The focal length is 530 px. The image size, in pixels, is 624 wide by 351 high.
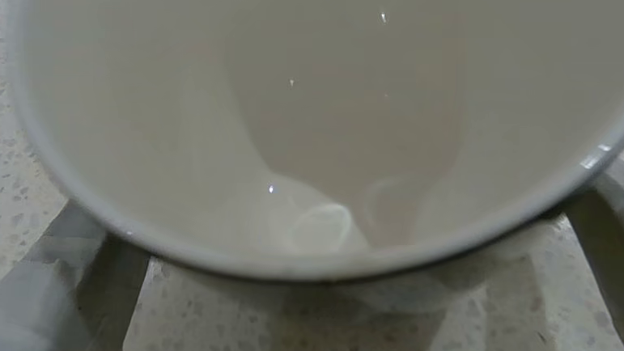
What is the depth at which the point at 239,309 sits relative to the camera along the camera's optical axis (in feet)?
0.51

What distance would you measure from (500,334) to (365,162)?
60 millimetres

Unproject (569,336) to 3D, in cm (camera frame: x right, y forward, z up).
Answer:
(6.8, 13.8, -4.3)

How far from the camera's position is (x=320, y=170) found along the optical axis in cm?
16.0

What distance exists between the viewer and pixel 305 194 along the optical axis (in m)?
0.16

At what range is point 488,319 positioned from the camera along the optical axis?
14.3 cm

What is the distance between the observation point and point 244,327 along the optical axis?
0.498 feet

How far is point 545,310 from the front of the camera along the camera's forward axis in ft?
0.47

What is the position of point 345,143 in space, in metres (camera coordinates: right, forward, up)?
(0.010, 0.158, 0.010)

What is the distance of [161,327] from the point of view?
0.511 ft

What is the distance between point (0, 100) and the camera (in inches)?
8.09

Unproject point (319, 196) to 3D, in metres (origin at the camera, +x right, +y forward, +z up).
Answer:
(0.002, 0.160, -0.006)

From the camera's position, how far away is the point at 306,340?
0.15 m
